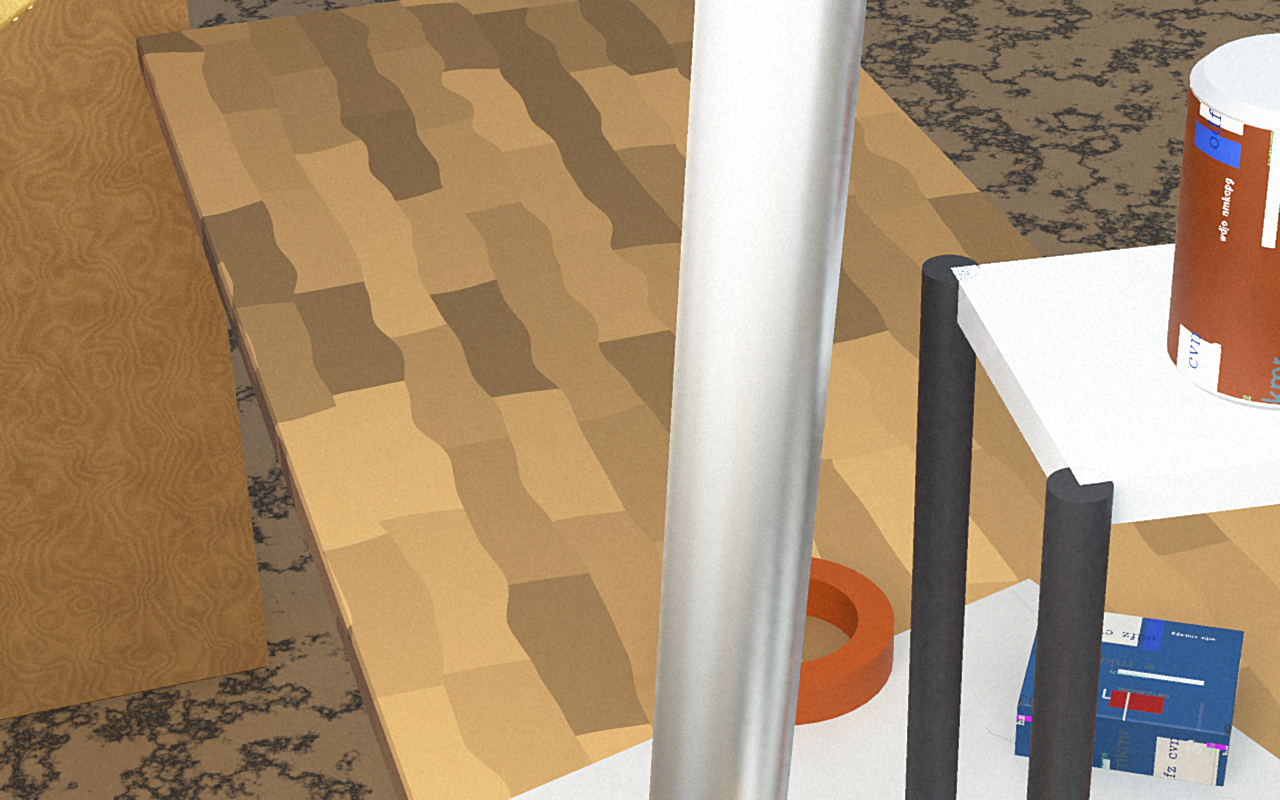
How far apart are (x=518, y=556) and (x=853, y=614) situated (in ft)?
0.633

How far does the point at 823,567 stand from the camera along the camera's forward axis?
1329mm

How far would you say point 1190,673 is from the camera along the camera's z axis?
4.044 ft

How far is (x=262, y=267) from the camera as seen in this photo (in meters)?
1.681

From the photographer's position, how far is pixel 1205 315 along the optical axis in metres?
0.875

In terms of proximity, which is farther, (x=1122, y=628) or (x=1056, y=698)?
(x=1122, y=628)

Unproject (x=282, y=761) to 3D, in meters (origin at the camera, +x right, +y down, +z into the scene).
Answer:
(-0.319, 0.323, 2.323)

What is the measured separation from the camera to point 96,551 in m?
2.324

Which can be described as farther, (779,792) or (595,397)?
(595,397)

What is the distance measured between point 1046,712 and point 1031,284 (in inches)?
6.65

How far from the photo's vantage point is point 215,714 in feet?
7.823

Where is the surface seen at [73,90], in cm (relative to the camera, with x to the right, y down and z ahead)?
(-45.9, -25.1, 210.7)

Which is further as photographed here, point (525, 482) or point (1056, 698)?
point (525, 482)

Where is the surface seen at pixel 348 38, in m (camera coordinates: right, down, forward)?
(-0.224, -0.278, 2.002)

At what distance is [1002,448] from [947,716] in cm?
41.7

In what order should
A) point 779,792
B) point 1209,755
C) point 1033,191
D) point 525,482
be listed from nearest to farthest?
point 779,792 → point 1209,755 → point 525,482 → point 1033,191

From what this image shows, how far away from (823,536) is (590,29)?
718 mm

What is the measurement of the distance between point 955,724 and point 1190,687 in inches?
7.62

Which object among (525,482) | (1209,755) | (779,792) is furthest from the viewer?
(525,482)

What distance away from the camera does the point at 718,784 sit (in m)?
0.856

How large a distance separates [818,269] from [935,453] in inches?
10.65

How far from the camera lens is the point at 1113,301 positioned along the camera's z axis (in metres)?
0.951

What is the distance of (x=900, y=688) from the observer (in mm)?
1280
